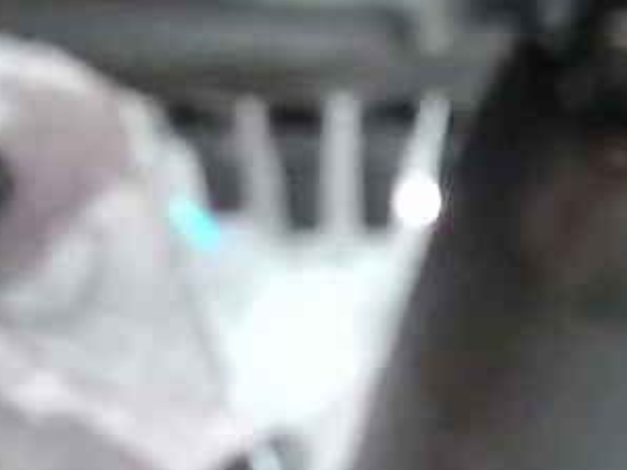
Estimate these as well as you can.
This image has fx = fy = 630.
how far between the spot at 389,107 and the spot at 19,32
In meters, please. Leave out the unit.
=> 0.06
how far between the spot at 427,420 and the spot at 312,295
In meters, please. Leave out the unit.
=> 0.19
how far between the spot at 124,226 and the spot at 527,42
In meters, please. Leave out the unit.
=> 0.54
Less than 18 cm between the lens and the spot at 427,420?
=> Yes.
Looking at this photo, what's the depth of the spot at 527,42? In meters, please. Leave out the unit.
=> 0.06
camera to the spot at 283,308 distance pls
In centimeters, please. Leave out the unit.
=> 27
